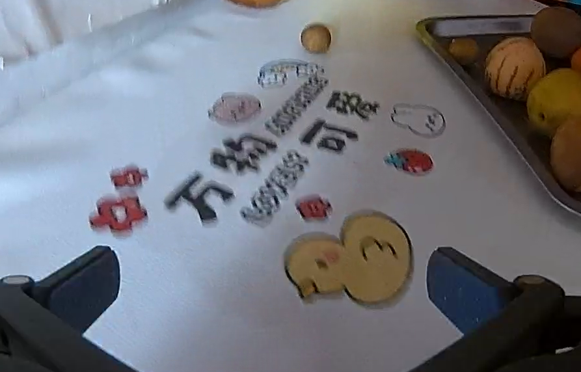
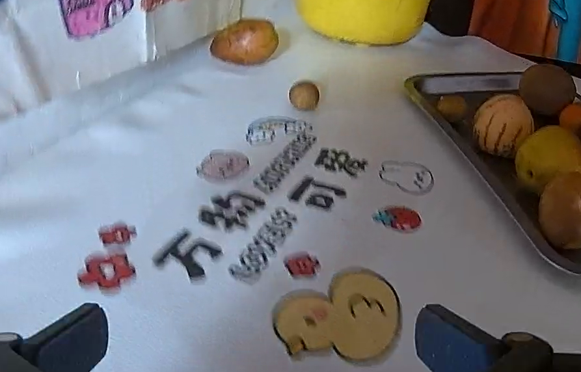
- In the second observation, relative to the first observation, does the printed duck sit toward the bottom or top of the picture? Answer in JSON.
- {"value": "bottom"}
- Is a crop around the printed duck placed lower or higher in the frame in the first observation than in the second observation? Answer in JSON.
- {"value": "higher"}
